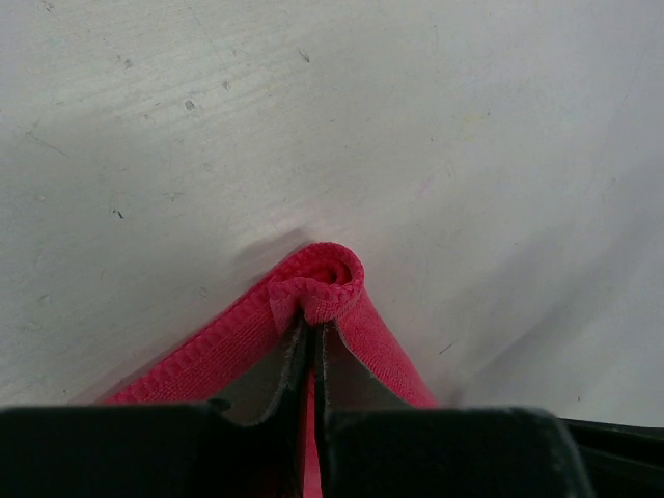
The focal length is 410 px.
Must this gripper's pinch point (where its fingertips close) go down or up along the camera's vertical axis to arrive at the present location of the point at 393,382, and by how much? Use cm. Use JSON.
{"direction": "down", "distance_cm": 2.9}

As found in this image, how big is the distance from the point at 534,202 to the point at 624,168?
84 millimetres

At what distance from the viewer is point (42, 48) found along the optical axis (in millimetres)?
107

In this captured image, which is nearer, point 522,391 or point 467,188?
point 467,188

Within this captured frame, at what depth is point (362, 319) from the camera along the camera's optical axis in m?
0.16

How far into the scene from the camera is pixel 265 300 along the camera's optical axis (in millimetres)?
141

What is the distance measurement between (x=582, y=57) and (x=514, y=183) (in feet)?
0.26

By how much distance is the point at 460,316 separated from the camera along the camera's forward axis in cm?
20.4

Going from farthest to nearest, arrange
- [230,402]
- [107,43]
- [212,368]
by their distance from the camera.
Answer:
[212,368]
[107,43]
[230,402]

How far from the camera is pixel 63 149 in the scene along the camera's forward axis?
114mm

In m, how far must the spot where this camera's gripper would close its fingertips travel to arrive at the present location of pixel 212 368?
0.04

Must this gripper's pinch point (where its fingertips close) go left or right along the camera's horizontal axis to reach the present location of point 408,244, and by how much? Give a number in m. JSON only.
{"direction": "right", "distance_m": 0.039}

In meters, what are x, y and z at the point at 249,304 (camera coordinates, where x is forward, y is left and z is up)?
(0.140, 0.031, -0.018)

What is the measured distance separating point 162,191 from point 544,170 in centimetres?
18.7

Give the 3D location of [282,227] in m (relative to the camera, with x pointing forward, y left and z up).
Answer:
(0.150, 0.021, 0.009)

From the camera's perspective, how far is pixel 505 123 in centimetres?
19.3

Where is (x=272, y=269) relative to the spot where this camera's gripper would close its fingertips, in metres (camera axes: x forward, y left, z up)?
(0.002, 0.017, 0.018)

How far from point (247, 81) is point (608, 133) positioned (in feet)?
0.70

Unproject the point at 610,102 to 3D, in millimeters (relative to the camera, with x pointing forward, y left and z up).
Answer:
(229, -156, 86)

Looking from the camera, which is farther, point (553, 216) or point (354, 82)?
point (553, 216)

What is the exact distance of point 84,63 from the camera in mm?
112

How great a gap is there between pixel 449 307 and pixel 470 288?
0.01 meters

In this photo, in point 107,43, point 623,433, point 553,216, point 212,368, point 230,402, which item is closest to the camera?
point 230,402

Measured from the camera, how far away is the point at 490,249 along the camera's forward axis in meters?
0.20

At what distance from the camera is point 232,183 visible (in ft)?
0.45

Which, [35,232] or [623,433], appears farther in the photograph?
[623,433]
